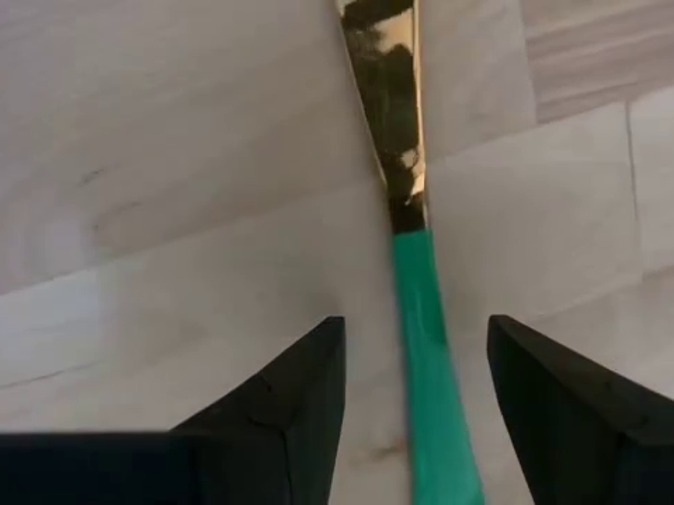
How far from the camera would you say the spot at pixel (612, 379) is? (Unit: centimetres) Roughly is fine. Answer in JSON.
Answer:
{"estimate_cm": 7}
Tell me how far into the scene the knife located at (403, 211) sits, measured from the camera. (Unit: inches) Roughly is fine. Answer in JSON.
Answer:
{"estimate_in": 4}
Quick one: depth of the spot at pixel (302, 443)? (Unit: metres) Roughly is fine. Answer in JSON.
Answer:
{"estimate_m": 0.07}
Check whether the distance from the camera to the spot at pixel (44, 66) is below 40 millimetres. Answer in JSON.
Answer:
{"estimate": false}
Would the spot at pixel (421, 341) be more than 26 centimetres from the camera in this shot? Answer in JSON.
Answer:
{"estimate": false}
